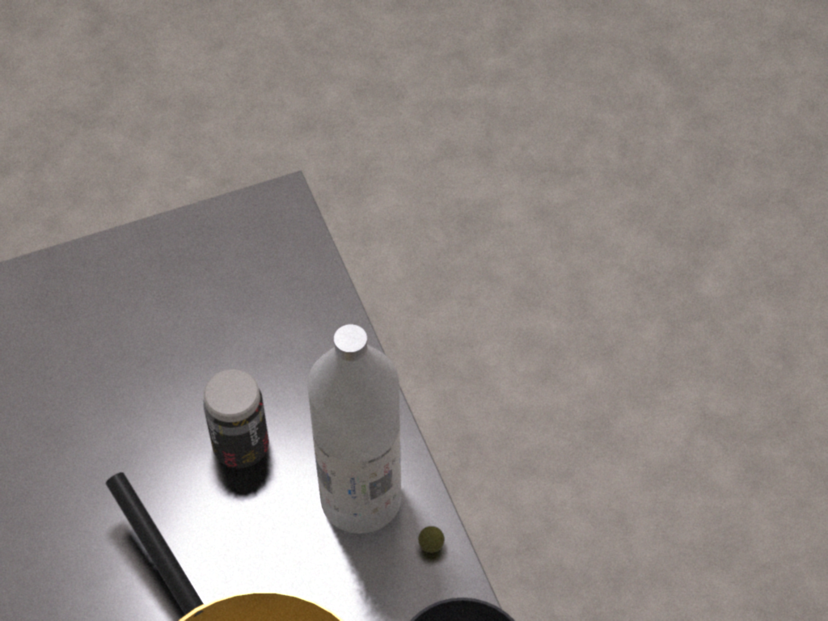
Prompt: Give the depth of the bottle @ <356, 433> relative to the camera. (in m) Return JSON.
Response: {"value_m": 1.55}

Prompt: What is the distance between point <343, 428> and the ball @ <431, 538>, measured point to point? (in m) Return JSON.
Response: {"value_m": 0.21}

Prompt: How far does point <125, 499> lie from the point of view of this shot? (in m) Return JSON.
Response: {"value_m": 1.67}

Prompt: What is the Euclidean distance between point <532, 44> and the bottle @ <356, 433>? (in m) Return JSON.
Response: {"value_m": 1.64}

